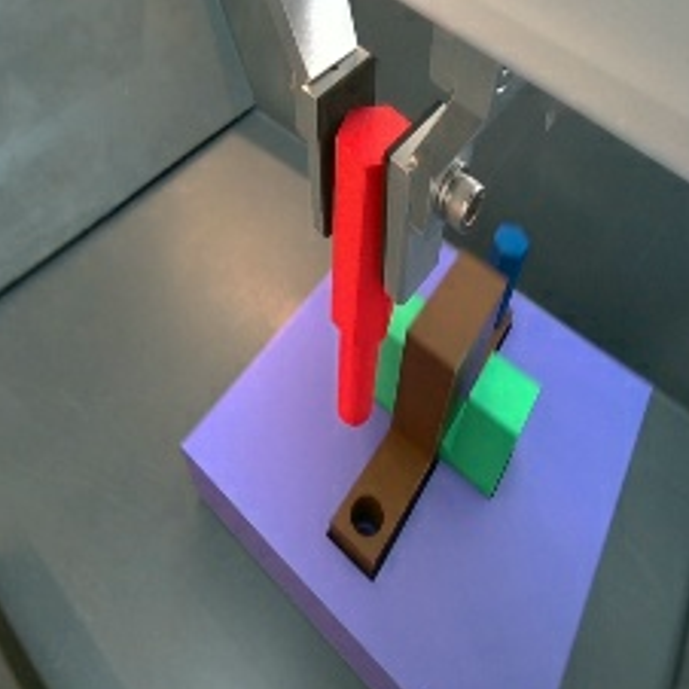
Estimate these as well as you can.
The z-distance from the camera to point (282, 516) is 28.0 cm.
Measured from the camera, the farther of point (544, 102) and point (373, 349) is point (544, 102).
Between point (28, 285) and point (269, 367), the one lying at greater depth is point (28, 285).
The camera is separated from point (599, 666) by 29.9 cm.
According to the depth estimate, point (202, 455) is 29.6 cm from the camera.
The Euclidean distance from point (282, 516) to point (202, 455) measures 5.9 cm.
